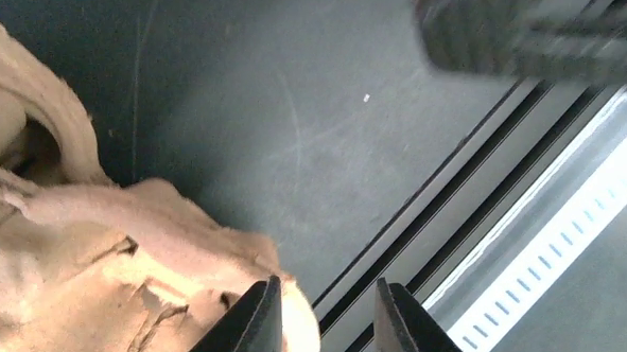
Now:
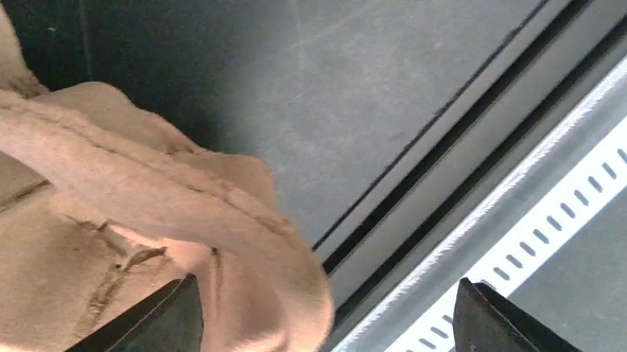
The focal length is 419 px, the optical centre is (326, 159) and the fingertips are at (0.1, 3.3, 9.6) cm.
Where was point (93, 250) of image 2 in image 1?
[133, 306]
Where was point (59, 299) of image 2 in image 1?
[106, 344]
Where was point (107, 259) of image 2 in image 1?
[143, 313]
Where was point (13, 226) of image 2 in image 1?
[76, 285]
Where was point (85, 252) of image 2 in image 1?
[126, 308]
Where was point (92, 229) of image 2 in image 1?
[133, 289]
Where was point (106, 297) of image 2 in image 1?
[141, 344]
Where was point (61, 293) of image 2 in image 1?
[107, 339]
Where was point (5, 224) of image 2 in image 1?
[72, 283]
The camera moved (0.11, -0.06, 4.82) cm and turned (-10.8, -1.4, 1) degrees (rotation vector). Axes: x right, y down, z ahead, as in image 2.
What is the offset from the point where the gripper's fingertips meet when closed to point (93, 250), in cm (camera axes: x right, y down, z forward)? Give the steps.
Same point in image 1: (133, 306)
Lens distortion: small
With the camera's turn undone = (133, 306) rotated by (10.8, 1.4, -1) degrees = (156, 224)
Parallax in x = 156 - 93 = 63 px
Pixels from centre = 156 - 326 = -170 px
Depth = (focal length · move right - pixels from centre · move ahead) / parallax = (419 · 0.11 - (-170) · 4.82) / 63 = (46.09 - (-819.4)) / 63 = 865.49 / 63 = 13.7 cm
Right of the camera = (x - centre x) · depth / focal length = (93 - 326) · 13.7 / 419 = -7.6 cm
Down from the camera = (y - centre y) · depth / focal length = (250 - 159) · 13.7 / 419 = 3.0 cm
Offset = (right, down, depth) - fingertips = (-7.6, 3.0, 13.7) - (0.1, 3.3, 9.6) = (-7.7, -0.3, 4.1) cm
Between the fingers? no
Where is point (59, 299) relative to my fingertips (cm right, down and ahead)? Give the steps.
Same point in image 1: (106, 344)
Lens distortion: small
With the camera's turn undone = (106, 344) rotated by (10.8, 1.4, -1) degrees = (134, 258)
Parallax in x = 134 - 59 = 75 px
Pixels from centre = 134 - 326 = -192 px
Depth = (focal length · move right - pixels from centre · move ahead) / parallax = (419 · 0.11 - (-192) · 4.82) / 75 = (46.09 - (-925.44)) / 75 = 971.53 / 75 = 13.0 cm
Right of the camera ≈ -8.5 cm
Down from the camera ≈ 4.4 cm
Offset = (right, down, depth) - fingertips = (-8.5, 4.4, 13.0) - (0.1, 3.3, 9.6) = (-8.6, 1.1, 3.4) cm
Between the fingers? no
